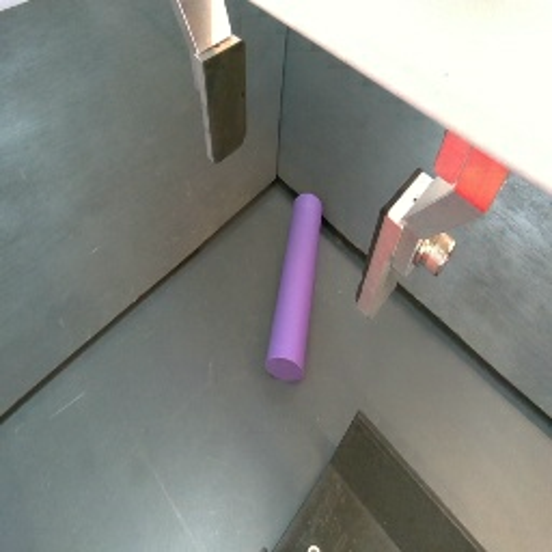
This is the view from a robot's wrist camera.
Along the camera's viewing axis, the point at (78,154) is 29.9 cm out.
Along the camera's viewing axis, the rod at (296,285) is 30.9 cm out.
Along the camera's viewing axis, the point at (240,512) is 25.3 cm out.
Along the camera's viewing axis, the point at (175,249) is 34.7 cm out.
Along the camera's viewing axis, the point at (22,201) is 27.9 cm out.
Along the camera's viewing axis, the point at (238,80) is 15.9 cm out.
